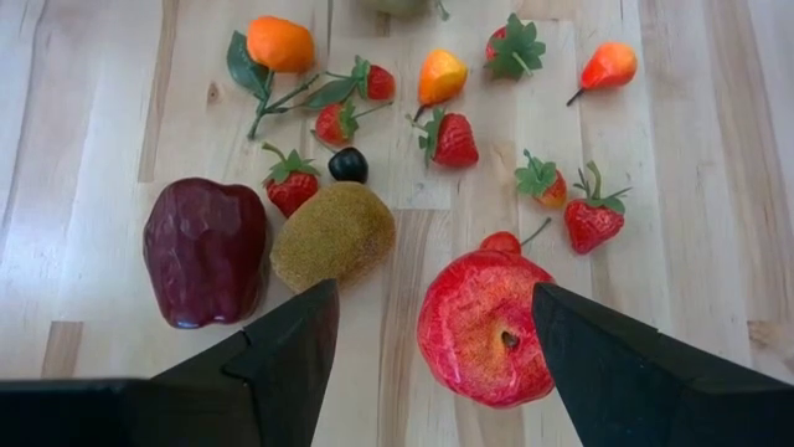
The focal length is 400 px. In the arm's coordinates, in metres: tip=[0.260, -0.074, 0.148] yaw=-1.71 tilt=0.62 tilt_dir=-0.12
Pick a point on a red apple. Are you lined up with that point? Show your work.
Red apple: at (485, 325)
Spot straight below the gripper: (425, 316)
Offset right in the image: about 0.027 m
Offset up in the image: about -0.005 m
Image right, in the arm's axes = (cos(yaw), sin(yaw)) = (cos(-1.71), sin(-1.71)) = (-0.139, -0.990)
Image up, in the arm's axes = (-sin(yaw), cos(yaw)) = (0.990, -0.139)
Move = offset right * image right + offset up * image up = 0.027 * (-0.139, -0.990) + (-0.005) * (0.990, -0.139) = (-0.009, -0.026) m
Goal = tip + move = (0.260, -0.074) + (-0.009, -0.026) = (0.251, -0.100) m
Distance to move = sqrt((-0.009)^2 + (-0.026)^2) = 0.028 m
Lined up (within 0.02 m)? 0.028 >= 0.02, so no
